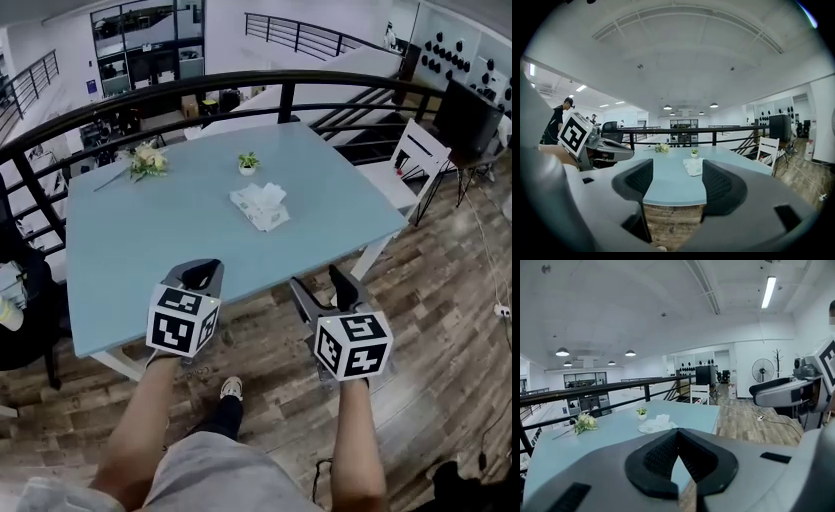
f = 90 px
(1) the depth at the pack @ 657,423?
Solution: 0.48 metres.
(2) distance point 701,299 and the pack @ 657,423
Solution: 3.56 metres.
(3) Give me the range from the camera to point 683,348.
Solution: 3.79 metres.
(4) From where the camera sits, does point 656,299 lie nearer than point 737,375?
Solution: Yes.
(5) camera to point 668,317 distance pls
Solution: 3.25 metres.
